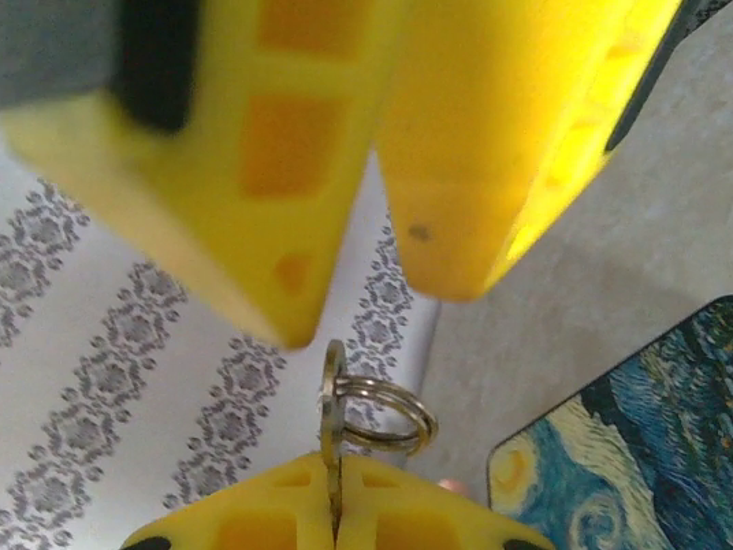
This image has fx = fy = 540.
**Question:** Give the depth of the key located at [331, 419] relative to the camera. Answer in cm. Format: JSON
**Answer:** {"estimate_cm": 8.7}

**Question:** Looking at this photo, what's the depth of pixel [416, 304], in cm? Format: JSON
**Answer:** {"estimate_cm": 73.2}

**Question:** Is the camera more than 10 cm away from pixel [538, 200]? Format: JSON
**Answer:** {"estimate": false}

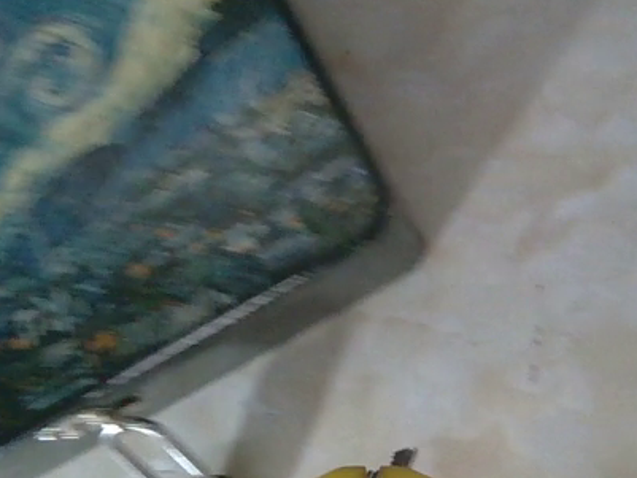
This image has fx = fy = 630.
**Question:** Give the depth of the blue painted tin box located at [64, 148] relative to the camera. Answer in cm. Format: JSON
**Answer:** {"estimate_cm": 20.6}

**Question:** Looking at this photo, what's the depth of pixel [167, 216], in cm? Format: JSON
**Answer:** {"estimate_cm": 19.0}

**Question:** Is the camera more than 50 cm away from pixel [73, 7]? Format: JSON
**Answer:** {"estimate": false}

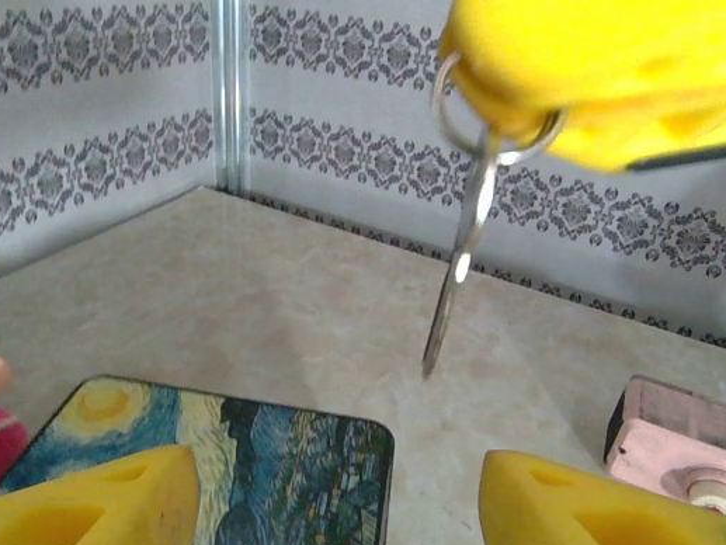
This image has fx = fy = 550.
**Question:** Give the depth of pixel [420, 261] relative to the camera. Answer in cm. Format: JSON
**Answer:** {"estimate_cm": 64.6}

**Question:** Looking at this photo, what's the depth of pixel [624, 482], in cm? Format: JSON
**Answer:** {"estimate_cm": 38.9}

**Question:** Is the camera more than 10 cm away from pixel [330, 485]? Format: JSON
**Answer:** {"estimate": true}

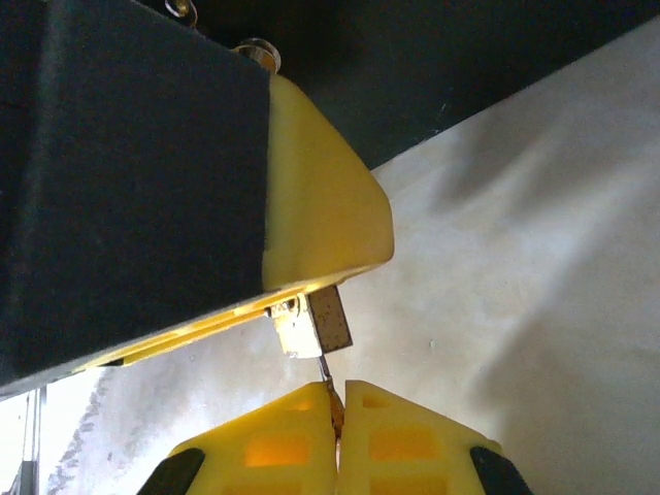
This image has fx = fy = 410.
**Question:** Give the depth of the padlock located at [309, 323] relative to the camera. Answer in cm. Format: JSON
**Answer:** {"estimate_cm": 8.2}

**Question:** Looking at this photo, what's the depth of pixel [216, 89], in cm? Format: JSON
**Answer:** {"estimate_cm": 6.1}

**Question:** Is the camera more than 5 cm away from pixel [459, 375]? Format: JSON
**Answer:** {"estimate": true}

